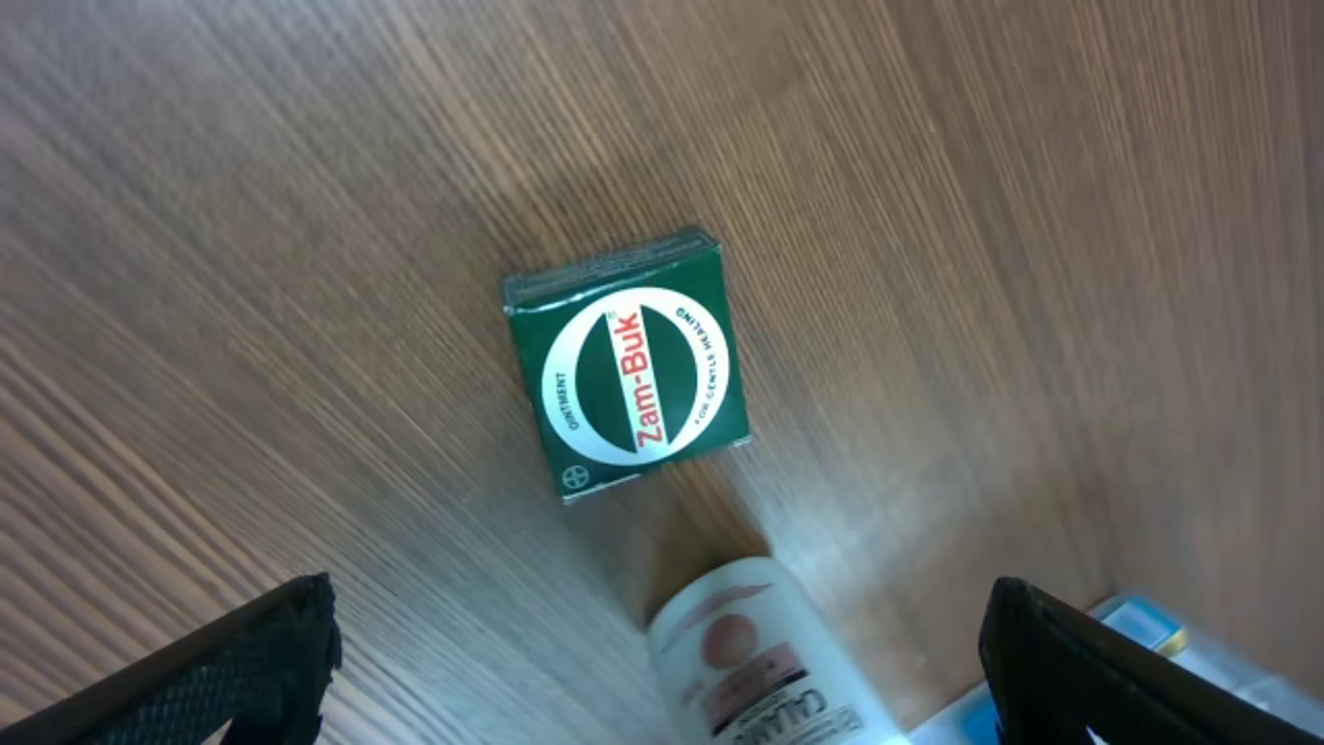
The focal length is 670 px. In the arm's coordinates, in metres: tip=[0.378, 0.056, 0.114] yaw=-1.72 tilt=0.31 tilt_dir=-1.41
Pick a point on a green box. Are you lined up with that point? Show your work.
Green box: at (623, 330)
Where the gripper would land: (554, 370)
Error right in the image ≈ 0.020 m
Error up in the image ≈ 0.010 m
Image right, in the arm's axes = (cos(yaw), sin(yaw)) = (cos(-1.72), sin(-1.72)) = (-0.149, -0.989)
Image up, in the arm's axes = (-sin(yaw), cos(yaw)) = (0.989, -0.149)
Move = error right · image right + error up · image up = 0.020 · (-0.149, -0.989) + 0.010 · (0.989, -0.149) = (0.007, -0.021) m
Goal = tip + move = (0.378, 0.056) + (0.007, -0.021) = (0.385, 0.035) m
Length of the move = √(0.007² + (-0.021)²) = 0.022 m
Lined up (within 0.02 m)? 0.022 ≥ 0.02, so no
